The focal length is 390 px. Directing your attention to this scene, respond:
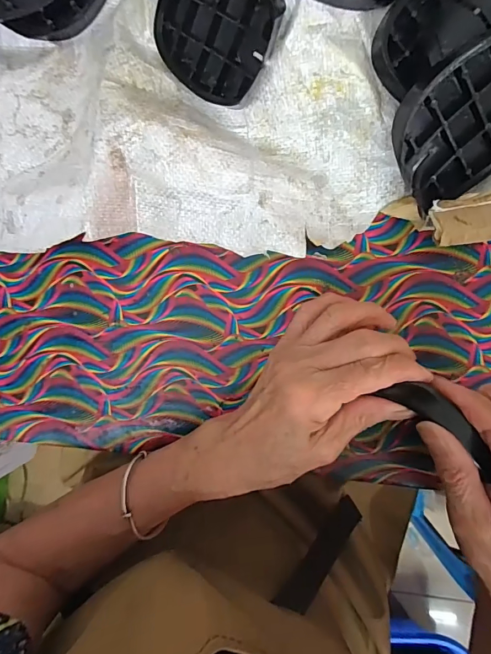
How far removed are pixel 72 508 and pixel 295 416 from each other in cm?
19.6

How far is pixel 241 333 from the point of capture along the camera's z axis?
329mm

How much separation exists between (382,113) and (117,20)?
0.780 ft

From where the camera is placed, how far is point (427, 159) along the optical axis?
275mm

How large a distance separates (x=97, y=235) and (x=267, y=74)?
18.1 cm

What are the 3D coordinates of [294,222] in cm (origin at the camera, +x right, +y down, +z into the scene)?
(3.9, -8.5, 30.0)

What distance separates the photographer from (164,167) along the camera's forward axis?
30.0 cm

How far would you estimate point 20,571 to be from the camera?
29.9 centimetres

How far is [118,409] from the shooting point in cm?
34.1

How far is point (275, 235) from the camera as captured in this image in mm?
298

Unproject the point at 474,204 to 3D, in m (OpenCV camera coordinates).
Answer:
(0.167, -0.091, 0.270)

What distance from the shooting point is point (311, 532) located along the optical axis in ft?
1.250

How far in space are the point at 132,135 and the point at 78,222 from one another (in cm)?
8.0

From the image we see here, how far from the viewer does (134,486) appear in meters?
0.287

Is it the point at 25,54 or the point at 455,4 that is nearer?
the point at 455,4

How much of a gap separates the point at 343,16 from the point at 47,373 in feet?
1.197

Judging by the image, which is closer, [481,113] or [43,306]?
[481,113]

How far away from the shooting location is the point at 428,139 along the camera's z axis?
0.270 metres

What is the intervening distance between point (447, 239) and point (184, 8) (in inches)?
10.65

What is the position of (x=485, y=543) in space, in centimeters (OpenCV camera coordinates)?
(13.5, 12.0, 22.3)
